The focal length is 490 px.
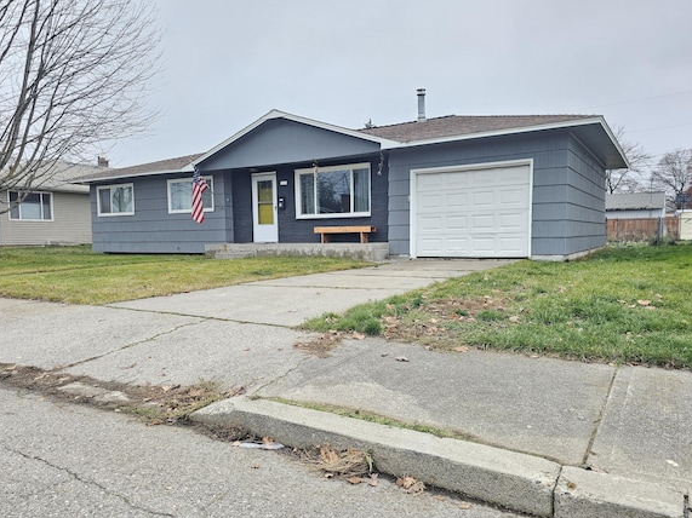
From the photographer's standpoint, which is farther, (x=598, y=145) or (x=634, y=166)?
(x=634, y=166)

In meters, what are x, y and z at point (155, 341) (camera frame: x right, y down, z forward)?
(-1.71, 0.74, 4.41)

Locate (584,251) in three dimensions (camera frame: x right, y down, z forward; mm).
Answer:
(6073, -199, 12586)

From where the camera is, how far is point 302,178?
14.1 meters

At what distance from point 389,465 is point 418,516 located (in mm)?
354

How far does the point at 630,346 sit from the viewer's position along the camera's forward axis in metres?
3.45

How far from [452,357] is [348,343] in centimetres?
91

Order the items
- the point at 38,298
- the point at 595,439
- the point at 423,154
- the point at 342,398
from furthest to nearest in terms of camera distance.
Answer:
the point at 423,154, the point at 38,298, the point at 342,398, the point at 595,439

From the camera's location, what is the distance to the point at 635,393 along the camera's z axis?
2.77m

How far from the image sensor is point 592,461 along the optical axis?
2.06 meters

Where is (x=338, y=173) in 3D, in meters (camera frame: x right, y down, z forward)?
(-0.20, -2.32, 13.49)

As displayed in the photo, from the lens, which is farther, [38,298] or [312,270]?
[312,270]

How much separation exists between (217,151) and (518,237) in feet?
28.4

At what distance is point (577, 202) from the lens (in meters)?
11.3

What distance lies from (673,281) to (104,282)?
8.07 m

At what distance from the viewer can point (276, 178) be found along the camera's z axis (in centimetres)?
1445

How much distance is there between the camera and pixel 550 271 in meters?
7.84

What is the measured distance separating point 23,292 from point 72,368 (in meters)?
3.98

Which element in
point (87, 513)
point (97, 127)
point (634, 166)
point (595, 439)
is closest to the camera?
point (87, 513)

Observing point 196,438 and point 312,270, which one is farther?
point 312,270

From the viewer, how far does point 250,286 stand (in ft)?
24.7

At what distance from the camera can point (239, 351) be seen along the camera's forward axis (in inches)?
156

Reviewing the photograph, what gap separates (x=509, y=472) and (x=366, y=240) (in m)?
10.9
